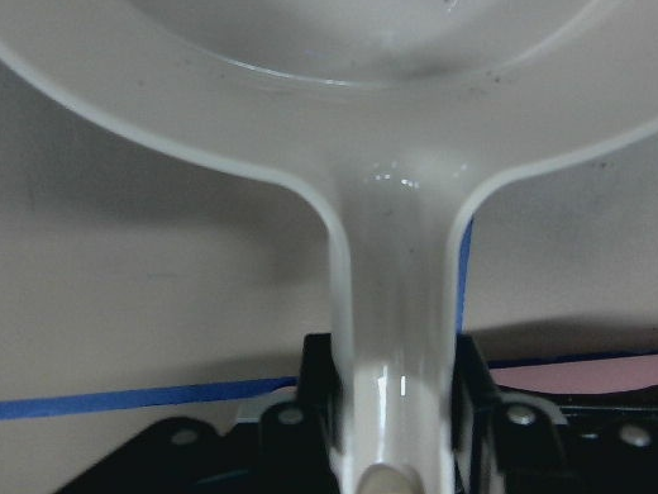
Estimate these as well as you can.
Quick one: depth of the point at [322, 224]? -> 23.1 cm.
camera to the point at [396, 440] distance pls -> Depth: 14.1 cm.
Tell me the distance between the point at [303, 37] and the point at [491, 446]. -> It's about 13.5 cm.
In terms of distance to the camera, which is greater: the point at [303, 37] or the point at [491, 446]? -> I'd go with the point at [303, 37].
